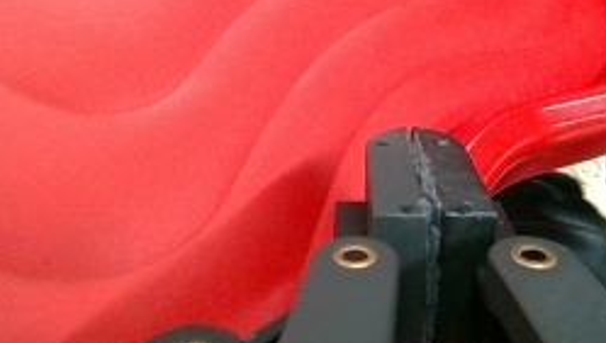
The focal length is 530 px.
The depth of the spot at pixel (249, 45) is 117 millimeters.
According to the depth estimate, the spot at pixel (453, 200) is 81 millimeters from the camera.
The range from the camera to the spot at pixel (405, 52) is 137 millimeters.
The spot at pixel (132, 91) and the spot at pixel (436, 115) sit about 76 millimeters from each other.
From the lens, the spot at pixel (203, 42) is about 112 millimeters away.
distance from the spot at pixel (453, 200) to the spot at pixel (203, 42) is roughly 62 millimeters
